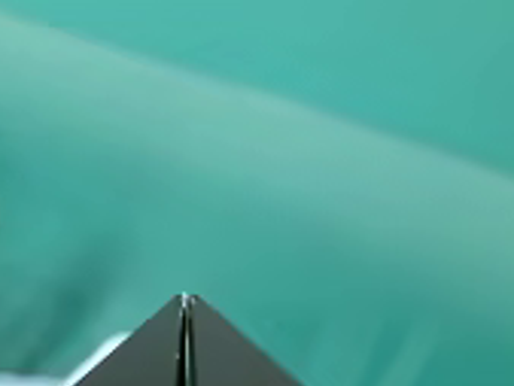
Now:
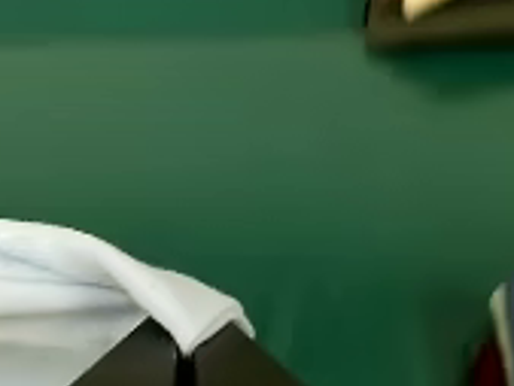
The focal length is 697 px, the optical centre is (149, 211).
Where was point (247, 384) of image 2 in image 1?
on the gripper
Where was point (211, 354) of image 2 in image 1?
on the gripper
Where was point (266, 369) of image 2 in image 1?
on the gripper
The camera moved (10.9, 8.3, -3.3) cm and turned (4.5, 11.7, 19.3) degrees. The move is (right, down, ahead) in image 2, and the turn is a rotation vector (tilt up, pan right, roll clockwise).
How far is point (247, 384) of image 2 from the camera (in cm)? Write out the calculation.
In image 1: it moves with the camera, so can't triangulate
Depth ≈ 12.1 cm
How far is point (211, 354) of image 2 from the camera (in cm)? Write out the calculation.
In image 1: it moves with the camera, so can't triangulate
Depth ≈ 13.5 cm
